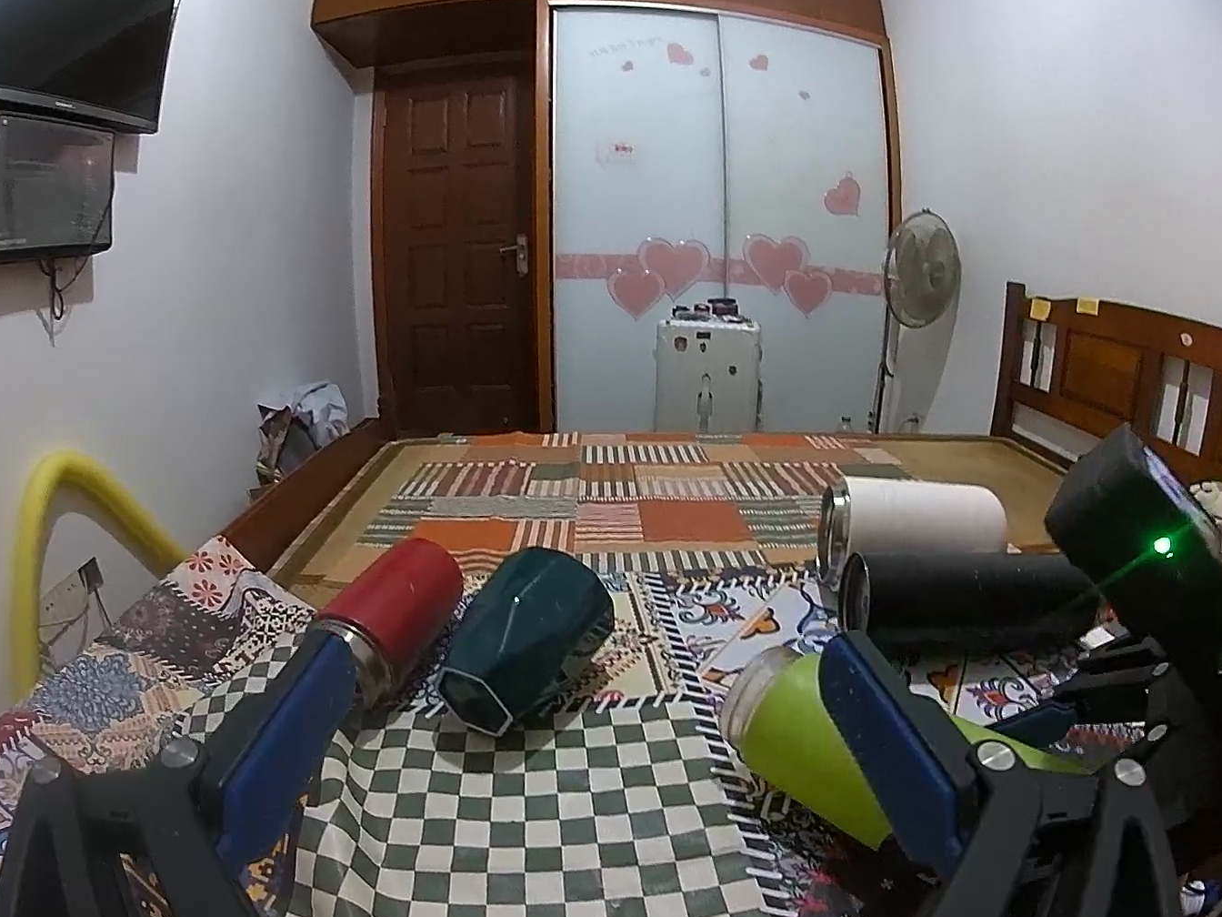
Going straight from the green checkered cloth located at (533, 844) to the red cup located at (392, 609) covers 14.4 cm.
A gripper closing on the dark green faceted cup located at (527, 649) needs an opening of about 6.6 cm.
Of the green checkered cloth and the dark green faceted cup located at (527, 649), the camera is farther from the dark green faceted cup.
